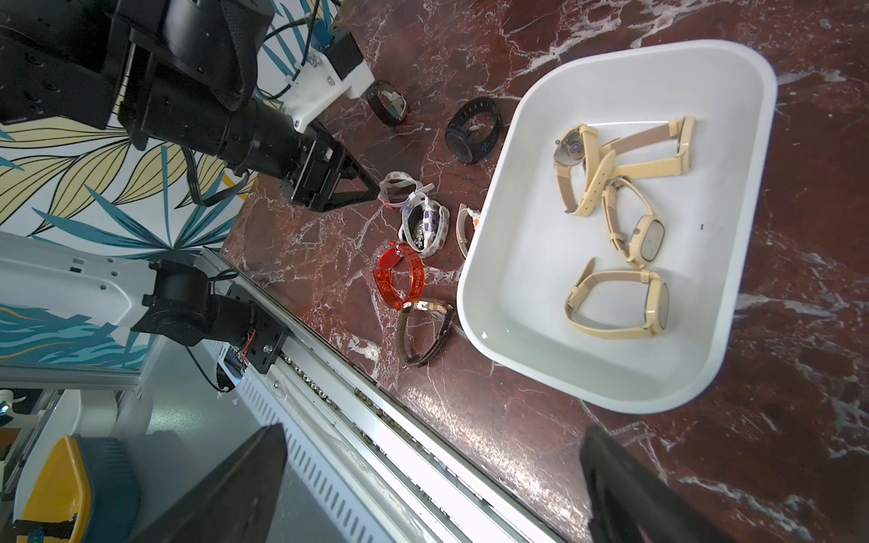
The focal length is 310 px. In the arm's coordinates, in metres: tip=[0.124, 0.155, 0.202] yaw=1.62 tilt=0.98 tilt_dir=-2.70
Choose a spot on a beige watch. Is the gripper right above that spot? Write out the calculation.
Beige watch: at (659, 292)
Going straight down, the gripper lands at: (545, 423)
Gap right in the image ≈ 0.093 m
Gap up in the image ≈ 0.079 m
Image right, in the arm's axes = (cos(yaw), sin(yaw)) = (cos(1.62), sin(1.62)) = (-0.049, 0.999)
Image up, in the arm's axes = (-sin(yaw), cos(yaw)) = (-0.999, -0.049)
Move = gap right × image right + gap up × image up = 0.093 × (-0.049, 0.999) + 0.079 × (-0.999, -0.049) = (-0.083, 0.089) m
Target = tip + move = (0.124, 0.155) + (-0.083, 0.089) = (0.041, 0.244) m
Distance to move = √((-0.083)² + 0.089²) = 0.122 m
Lined up (within 0.02 m)? 0.122 ≥ 0.02, so no
